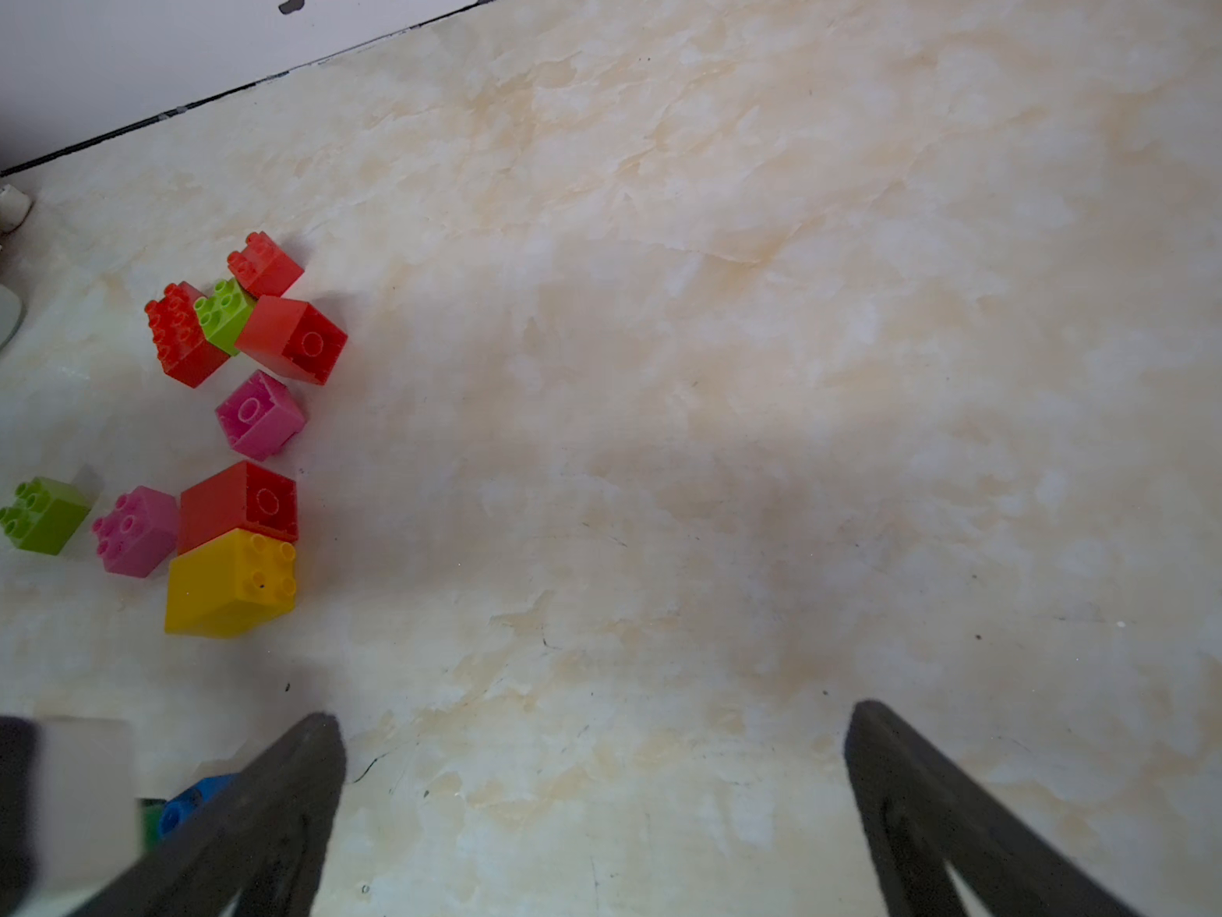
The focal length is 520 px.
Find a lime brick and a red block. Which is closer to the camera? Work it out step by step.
Lime brick: pixel (224, 316), depth ≈ 32.2 cm
Red block: pixel (238, 505), depth ≈ 24.5 cm
Compare the depths: 24.5 < 32.2
Closer to the camera: red block
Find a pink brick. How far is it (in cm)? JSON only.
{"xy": [259, 413], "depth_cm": 27.9}
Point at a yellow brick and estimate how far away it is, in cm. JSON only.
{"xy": [229, 582], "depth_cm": 22.9}
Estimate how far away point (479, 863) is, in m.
0.19
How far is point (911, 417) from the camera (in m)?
0.20
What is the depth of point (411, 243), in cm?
32.7
